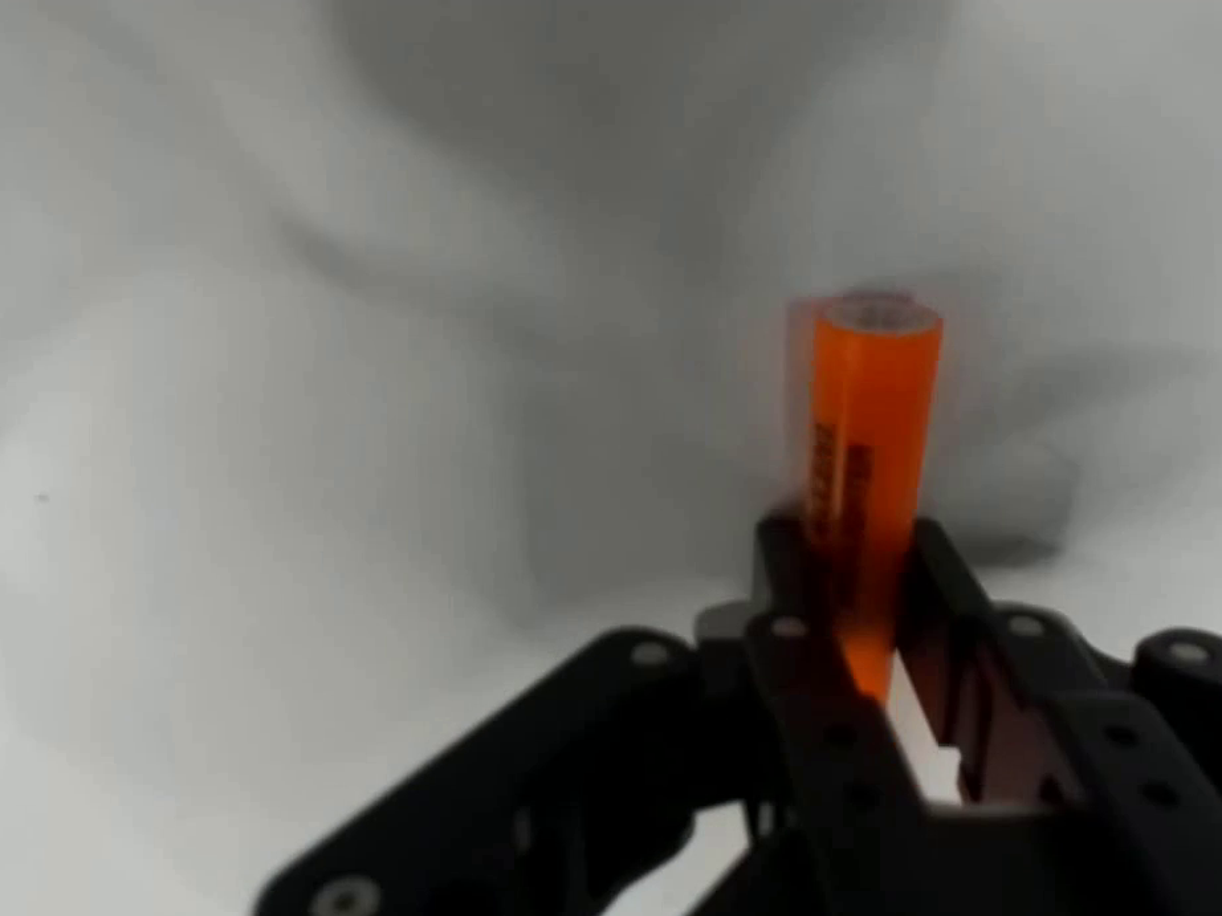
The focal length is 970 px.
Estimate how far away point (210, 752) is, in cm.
18.3
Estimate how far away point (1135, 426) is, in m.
0.155
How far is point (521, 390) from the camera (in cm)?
15.1
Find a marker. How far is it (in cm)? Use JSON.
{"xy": [878, 333], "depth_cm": 13.1}
